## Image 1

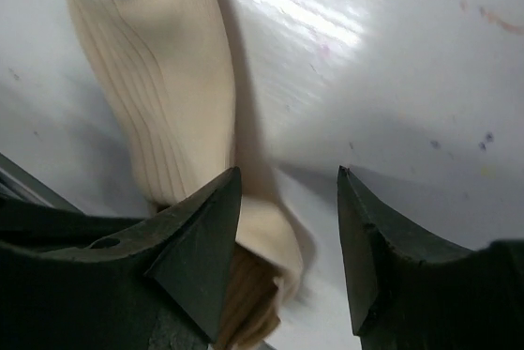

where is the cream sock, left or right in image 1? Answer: Left.
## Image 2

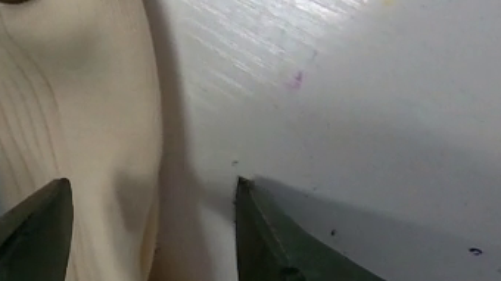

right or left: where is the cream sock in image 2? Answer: Left.
